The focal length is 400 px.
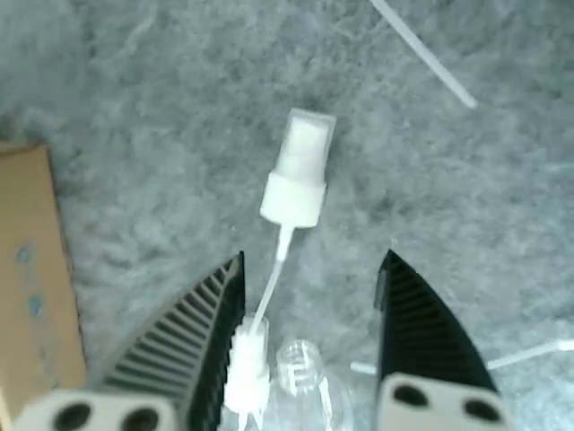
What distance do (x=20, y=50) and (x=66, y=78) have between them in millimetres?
23

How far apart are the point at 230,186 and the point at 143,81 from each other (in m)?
0.055

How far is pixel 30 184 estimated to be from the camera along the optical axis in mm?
163

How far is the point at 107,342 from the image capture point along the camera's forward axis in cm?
20.9

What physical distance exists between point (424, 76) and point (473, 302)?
98 millimetres

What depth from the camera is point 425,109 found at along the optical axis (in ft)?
0.512

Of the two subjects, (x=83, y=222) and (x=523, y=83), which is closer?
(x=523, y=83)

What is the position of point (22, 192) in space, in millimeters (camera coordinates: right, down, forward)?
(-103, -10, 159)

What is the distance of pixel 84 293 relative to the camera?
0.201 metres

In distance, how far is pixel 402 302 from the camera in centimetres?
10.7

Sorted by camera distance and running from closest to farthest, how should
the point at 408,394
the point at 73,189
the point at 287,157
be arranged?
the point at 408,394
the point at 287,157
the point at 73,189

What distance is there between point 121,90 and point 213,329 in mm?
117

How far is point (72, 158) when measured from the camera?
0.590 feet

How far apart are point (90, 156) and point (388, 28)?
0.441ft

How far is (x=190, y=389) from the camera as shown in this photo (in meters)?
0.081

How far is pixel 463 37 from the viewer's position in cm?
14.7

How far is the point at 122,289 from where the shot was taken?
19.8 cm

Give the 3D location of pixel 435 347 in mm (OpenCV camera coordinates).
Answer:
(34, 29, 91)

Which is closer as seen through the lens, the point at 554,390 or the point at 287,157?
the point at 287,157

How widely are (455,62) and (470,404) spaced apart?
12.3 centimetres

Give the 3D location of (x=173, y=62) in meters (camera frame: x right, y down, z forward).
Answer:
(-0.045, -0.062, 0.162)

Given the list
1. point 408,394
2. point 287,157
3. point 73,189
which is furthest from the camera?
point 73,189
